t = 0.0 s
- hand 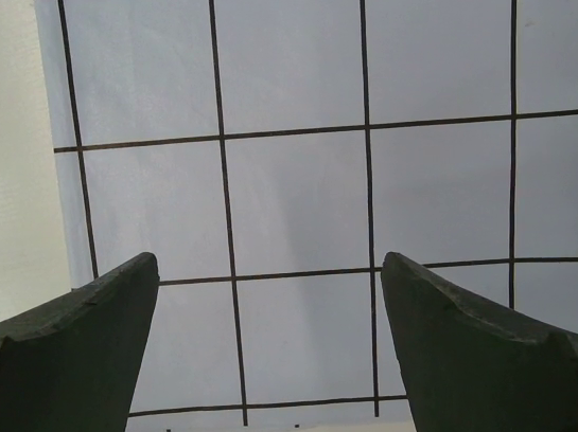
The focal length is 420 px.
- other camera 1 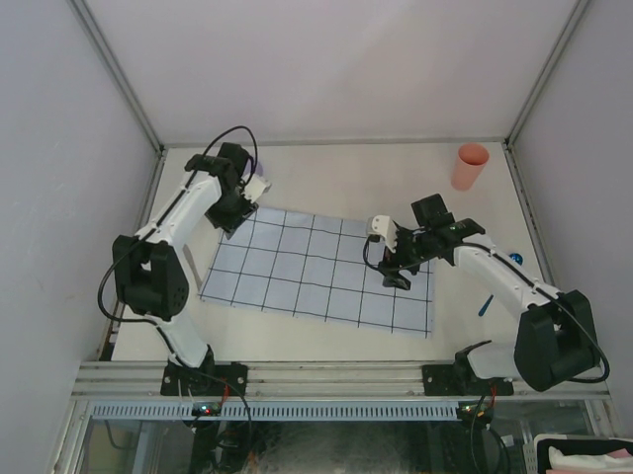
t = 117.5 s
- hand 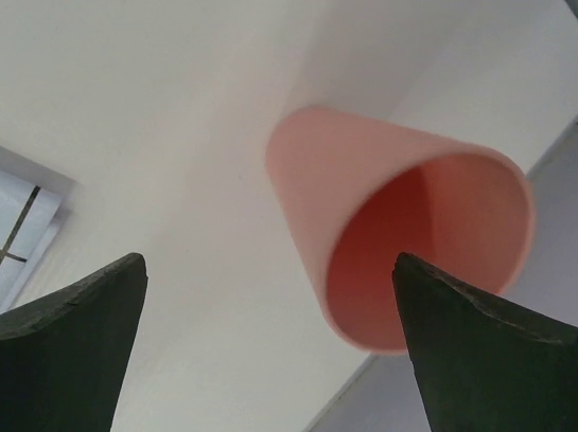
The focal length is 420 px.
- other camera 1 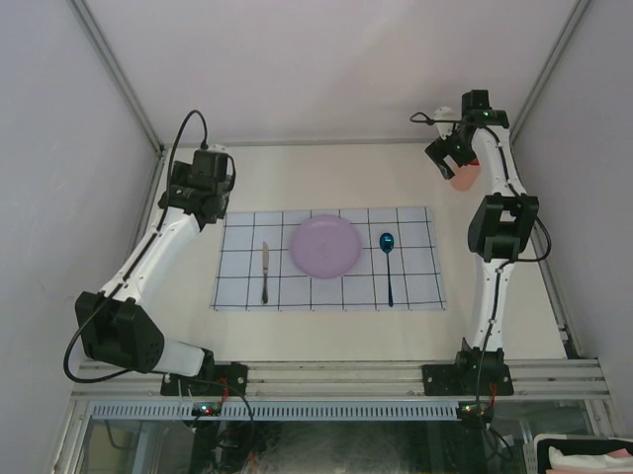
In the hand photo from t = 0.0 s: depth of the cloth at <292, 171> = 24 centimeters
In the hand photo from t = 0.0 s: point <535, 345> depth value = 7 centimeters
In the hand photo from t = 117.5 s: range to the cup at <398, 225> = 22 centimeters
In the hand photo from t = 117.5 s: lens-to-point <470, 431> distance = 10 centimeters
